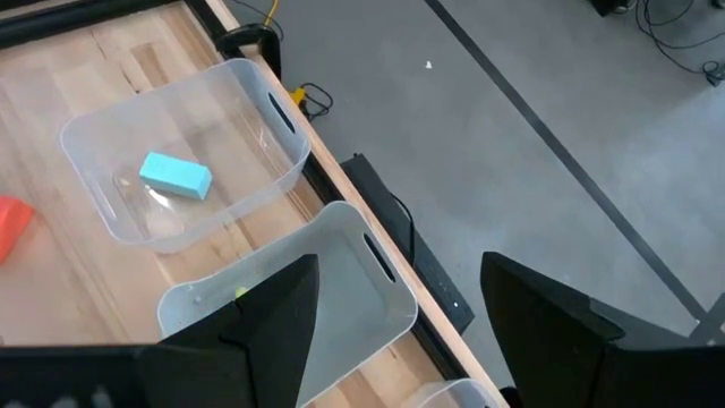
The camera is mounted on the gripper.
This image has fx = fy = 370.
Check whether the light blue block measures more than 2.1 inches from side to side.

No.

